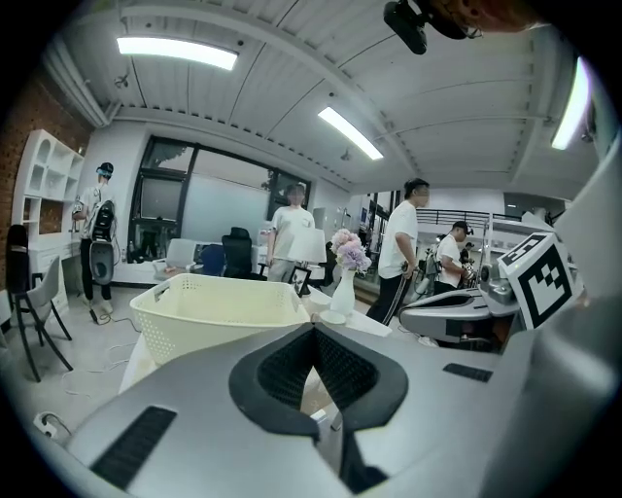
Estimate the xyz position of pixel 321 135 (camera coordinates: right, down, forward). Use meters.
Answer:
(0.171, -1.956, 2.113)

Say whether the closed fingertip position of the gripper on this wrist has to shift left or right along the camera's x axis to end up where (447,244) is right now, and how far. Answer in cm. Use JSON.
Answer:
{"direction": "right", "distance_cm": 158.5}

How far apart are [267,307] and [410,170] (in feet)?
10.517

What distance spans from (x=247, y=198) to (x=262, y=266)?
1489mm

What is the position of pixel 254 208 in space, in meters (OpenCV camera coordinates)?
(-1.172, -0.878, 2.858)

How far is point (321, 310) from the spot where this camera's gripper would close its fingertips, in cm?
39.9

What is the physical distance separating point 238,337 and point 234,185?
306.7cm

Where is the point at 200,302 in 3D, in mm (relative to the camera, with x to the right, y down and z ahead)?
(-356, 164, 396)

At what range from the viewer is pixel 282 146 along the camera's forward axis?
2543 mm

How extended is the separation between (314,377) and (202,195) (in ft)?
10.084

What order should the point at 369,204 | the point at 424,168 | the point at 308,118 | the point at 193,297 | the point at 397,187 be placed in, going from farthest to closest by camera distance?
the point at 369,204 > the point at 397,187 > the point at 424,168 > the point at 308,118 > the point at 193,297

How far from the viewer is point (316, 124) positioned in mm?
1846

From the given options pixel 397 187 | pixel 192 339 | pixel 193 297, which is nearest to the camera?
pixel 192 339

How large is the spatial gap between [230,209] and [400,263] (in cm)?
288.2

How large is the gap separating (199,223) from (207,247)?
22.93 inches

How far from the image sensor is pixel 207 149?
2.085m

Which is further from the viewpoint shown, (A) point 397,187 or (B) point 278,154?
(A) point 397,187

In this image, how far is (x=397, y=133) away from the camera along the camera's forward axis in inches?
65.52

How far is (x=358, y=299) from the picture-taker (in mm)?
3240

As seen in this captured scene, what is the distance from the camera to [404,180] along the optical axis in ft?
9.035

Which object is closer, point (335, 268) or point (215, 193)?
point (215, 193)

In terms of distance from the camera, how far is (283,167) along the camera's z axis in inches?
115.58

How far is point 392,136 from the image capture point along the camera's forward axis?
1.619 m

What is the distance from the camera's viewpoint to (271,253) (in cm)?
162.1

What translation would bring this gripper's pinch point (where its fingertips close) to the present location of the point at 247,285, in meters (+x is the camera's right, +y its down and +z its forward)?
(-0.212, 0.057, 0.335)

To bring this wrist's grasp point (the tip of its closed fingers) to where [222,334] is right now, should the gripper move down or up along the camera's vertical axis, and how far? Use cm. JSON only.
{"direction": "down", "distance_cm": 8.5}

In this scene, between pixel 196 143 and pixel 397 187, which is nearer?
pixel 196 143
